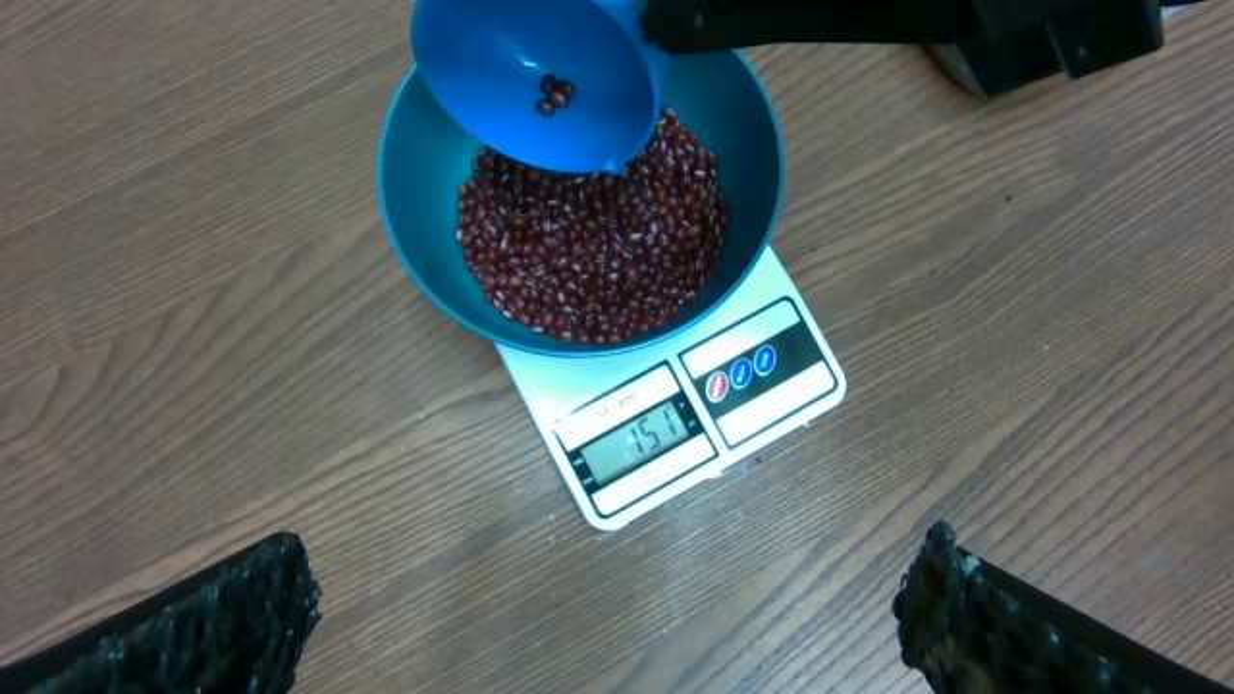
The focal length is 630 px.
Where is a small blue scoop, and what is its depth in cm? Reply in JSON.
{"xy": [490, 45], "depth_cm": 21.8}
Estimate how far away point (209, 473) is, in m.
0.330
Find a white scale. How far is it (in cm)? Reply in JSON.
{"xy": [658, 413], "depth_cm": 32.1}
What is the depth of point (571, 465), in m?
0.316
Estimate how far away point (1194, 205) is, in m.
0.365
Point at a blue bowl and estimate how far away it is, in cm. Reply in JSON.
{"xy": [718, 97], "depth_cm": 29.4}
